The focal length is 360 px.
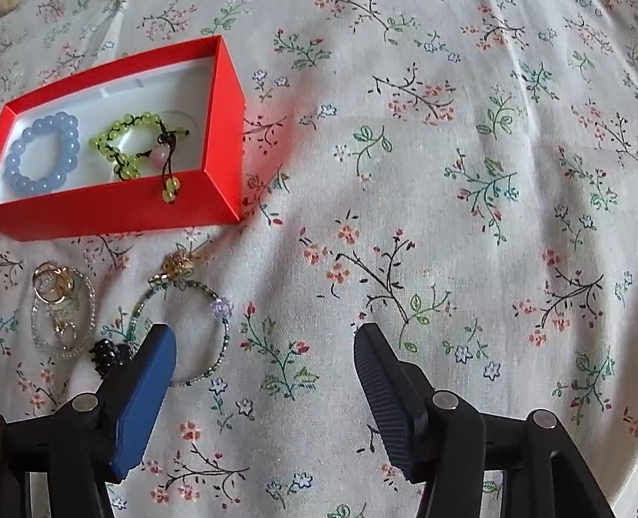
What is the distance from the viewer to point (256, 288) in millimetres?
182

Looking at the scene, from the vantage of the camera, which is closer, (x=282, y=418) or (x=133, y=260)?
(x=282, y=418)

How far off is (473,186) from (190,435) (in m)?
0.20

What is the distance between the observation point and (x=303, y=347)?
0.17 metres

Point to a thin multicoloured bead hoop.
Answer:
(185, 330)

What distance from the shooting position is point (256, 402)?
0.17 meters

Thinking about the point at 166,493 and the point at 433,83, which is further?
the point at 433,83

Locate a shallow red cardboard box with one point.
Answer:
(185,201)

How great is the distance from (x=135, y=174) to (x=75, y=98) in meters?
0.10

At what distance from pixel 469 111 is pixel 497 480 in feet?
0.69

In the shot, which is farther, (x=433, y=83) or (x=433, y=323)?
(x=433, y=83)

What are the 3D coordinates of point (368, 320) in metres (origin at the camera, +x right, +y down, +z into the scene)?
(0.025, 0.030, 0.173)

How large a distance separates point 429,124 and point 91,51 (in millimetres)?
292

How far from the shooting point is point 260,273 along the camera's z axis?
183 mm

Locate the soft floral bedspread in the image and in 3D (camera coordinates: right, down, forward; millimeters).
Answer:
(454, 90), at (90, -105, 200)

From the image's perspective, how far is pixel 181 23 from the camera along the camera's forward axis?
23.6 centimetres

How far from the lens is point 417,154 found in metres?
0.19

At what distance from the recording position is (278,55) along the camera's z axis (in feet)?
0.73

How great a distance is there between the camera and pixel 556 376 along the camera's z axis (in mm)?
152

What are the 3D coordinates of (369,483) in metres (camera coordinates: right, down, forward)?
(0.028, 0.108, 0.148)

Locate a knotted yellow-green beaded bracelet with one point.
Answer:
(126, 146)
